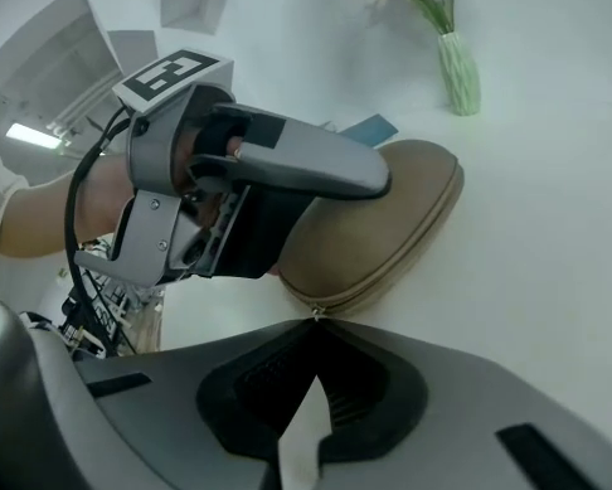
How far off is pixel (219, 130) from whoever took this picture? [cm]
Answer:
10.3 cm
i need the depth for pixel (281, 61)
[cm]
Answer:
40.6 cm
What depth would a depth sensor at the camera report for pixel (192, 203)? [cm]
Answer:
11.9 cm
